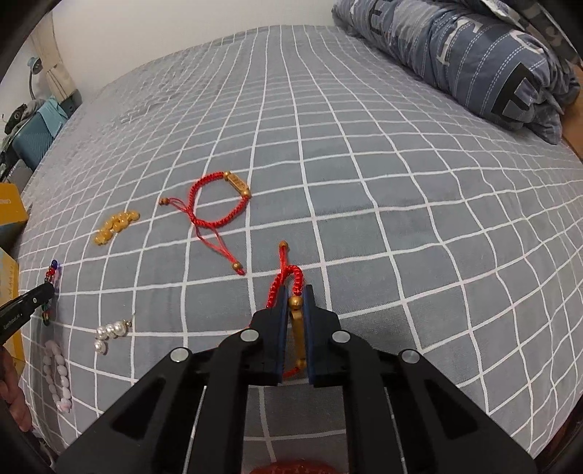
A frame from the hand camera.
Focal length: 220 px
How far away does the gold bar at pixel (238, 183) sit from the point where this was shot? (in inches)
Roughly 8 in.
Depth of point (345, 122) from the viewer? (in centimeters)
Roughly 25 cm from the viewpoint.
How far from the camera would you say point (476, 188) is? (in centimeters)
Roughly 17 cm.
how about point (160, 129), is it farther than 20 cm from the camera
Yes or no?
Yes.
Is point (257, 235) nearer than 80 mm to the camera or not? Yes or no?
No.
